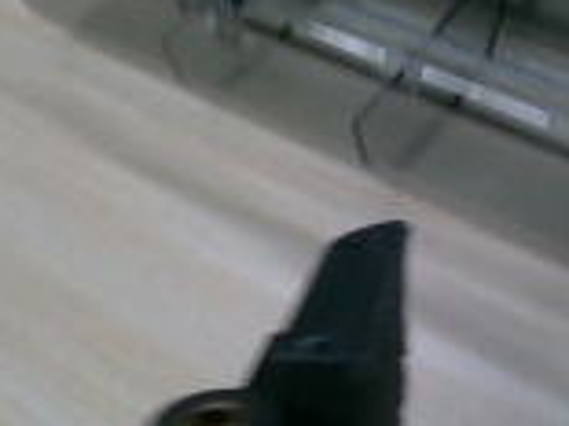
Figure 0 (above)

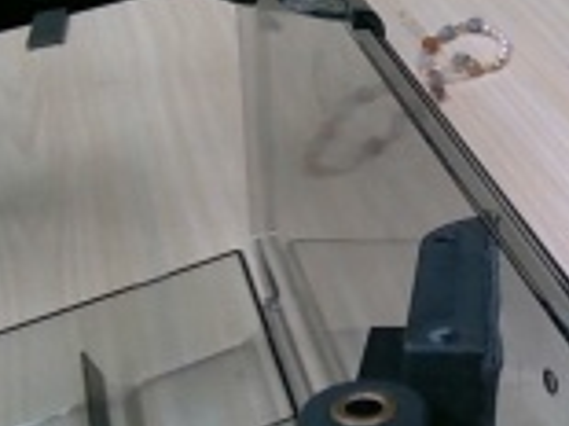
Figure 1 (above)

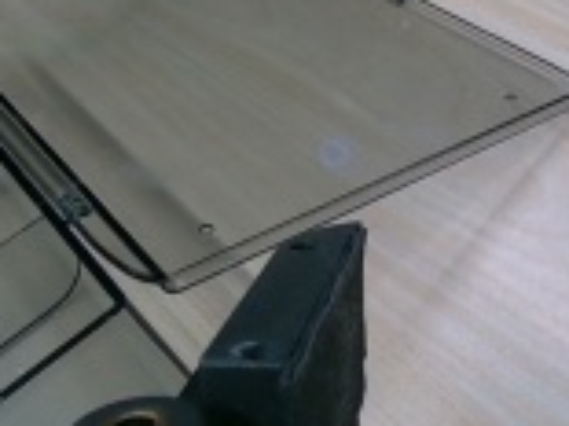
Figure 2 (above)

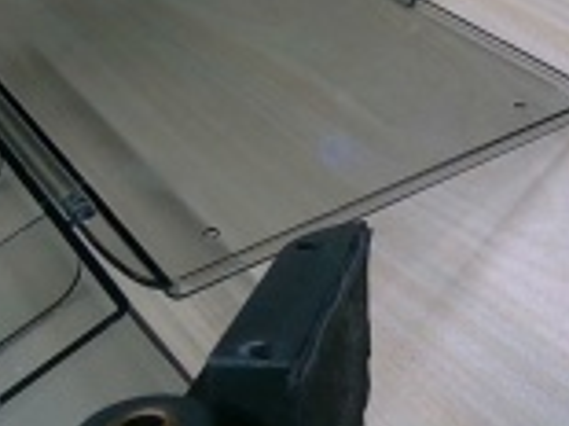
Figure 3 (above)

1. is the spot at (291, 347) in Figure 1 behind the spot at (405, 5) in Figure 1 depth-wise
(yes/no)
no
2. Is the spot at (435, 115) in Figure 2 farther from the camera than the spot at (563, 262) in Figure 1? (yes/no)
no
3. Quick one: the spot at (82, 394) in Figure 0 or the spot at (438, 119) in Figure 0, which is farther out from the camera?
spot at (82, 394) in Figure 0
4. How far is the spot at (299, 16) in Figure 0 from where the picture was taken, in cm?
17.0
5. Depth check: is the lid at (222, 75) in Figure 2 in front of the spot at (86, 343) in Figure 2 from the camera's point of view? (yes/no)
no
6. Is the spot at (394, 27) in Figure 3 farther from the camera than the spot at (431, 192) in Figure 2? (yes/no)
yes
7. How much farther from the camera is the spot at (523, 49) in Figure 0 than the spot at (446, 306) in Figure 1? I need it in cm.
13.3
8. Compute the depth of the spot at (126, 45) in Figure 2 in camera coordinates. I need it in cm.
29.7
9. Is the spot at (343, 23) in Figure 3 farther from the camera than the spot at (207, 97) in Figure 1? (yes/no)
no
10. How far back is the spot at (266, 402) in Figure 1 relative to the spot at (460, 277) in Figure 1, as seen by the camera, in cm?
20.7
